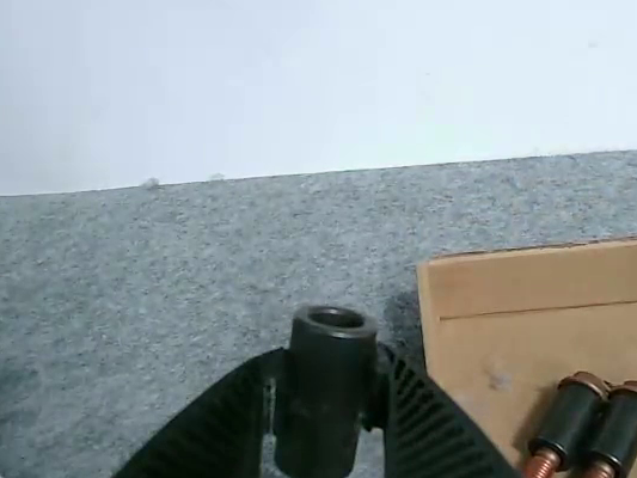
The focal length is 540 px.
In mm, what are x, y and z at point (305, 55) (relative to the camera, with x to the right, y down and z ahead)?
(-10, -138, 415)

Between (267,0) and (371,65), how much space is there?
8.7 cm

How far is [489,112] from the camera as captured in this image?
418 mm

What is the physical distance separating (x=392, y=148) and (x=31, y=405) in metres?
0.310

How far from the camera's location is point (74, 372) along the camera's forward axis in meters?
0.305

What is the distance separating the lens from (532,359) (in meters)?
0.257

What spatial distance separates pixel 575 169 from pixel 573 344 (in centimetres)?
19.3

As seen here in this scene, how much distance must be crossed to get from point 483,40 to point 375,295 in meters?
0.209

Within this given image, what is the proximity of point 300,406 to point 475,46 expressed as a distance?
1.142 feet

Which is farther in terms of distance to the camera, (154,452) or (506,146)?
(506,146)

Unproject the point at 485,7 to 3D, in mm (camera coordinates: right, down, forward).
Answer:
(117, -161, 377)

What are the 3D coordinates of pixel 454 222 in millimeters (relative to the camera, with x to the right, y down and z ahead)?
(95, -11, 372)

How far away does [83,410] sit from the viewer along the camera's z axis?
28.0cm

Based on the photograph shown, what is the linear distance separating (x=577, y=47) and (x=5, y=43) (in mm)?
435

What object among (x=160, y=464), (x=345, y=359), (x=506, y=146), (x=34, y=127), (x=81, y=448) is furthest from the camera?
(x=34, y=127)

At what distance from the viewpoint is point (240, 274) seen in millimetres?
360

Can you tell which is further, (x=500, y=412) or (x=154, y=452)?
(x=500, y=412)

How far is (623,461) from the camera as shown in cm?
19.6

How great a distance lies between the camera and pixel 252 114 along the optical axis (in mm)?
448

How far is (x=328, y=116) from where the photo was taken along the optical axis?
44.0 centimetres

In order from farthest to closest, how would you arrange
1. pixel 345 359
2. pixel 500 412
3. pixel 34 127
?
1. pixel 34 127
2. pixel 500 412
3. pixel 345 359

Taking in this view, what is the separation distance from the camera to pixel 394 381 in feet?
0.372

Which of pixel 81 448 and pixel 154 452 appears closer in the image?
pixel 154 452
